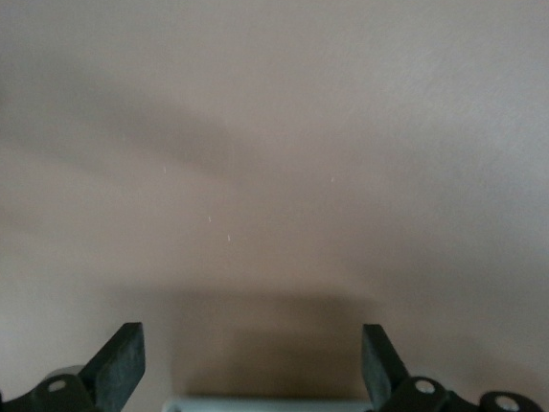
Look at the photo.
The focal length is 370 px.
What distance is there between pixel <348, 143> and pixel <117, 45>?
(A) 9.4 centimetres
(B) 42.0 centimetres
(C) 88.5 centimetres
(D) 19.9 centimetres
(D)
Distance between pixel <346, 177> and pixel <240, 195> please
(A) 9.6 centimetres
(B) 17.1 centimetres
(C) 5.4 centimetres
(A)
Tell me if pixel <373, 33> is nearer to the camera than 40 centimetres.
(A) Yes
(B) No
(A)
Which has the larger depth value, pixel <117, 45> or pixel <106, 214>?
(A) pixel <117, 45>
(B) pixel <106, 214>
(B)
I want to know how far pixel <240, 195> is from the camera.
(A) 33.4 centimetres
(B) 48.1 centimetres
(A)
